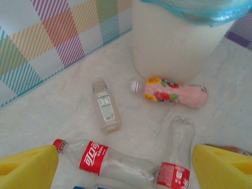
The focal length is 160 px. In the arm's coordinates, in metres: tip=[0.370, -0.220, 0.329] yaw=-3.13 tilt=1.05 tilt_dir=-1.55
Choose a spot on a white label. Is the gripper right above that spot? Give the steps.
White label: at (106, 110)
Where the gripper would land: (126, 185)
Offset right in the picture ≈ -0.048 m
Offset up in the picture ≈ 0.161 m
Picture right, in the arm's axes = (cos(yaw), sin(yaw)) = (cos(-3.13), sin(-3.13)) = (-1.000, -0.012)
Picture up, in the arm's axes = (-sin(yaw), cos(yaw)) = (0.012, -1.000)
Move = offset right · picture right + offset up · picture up = -0.048 · (-1.000, -0.012) + 0.161 · (0.012, -1.000) = (0.050, -0.160) m
New position = tip + move = (0.370, -0.220) + (0.050, -0.160) = (0.420, -0.380) m
Distance to move = √(0.050² + (-0.160)²) = 0.168 m
Lined up (within 0.02 m)? 0.168 ≥ 0.02, so no
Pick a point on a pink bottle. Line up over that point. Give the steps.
Pink bottle: at (177, 95)
Where the gripper would land: (126, 185)
Offset right in the picture ≈ 0.137 m
Offset up in the picture ≈ 0.206 m
Picture right, in the arm's axes = (cos(yaw), sin(yaw)) = (cos(-3.13), sin(-3.13)) = (-1.000, -0.012)
Picture up, in the arm's axes = (-sin(yaw), cos(yaw)) = (0.012, -1.000)
Move = offset right · picture right + offset up · picture up = 0.137 · (-1.000, -0.012) + 0.206 · (0.012, -1.000) = (-0.135, -0.208) m
New position = tip + move = (0.370, -0.220) + (-0.135, -0.208) = (0.235, -0.428) m
Distance to move = √((-0.135)² + (-0.208)²) = 0.248 m
Already lined up (within 0.02 m)? 0.248 ≥ 0.02, so no
